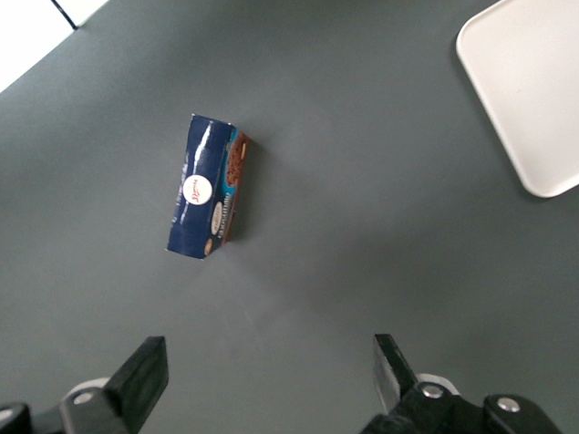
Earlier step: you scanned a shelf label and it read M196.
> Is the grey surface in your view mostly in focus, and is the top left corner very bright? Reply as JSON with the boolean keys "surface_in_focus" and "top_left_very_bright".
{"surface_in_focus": true, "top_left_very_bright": true}
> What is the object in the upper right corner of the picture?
a white tray
> Of the surface at (230, 323) and the cookie box at (209, 199), is the latter farther from the camera? Write 1 for yes and 0 for no.
0
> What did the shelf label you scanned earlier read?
The shelf label read M196.
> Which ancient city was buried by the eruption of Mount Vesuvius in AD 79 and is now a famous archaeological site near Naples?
The city was Pompeii.
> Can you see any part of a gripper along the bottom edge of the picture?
Yes, dark gripper parts are visible along the bottom edge.
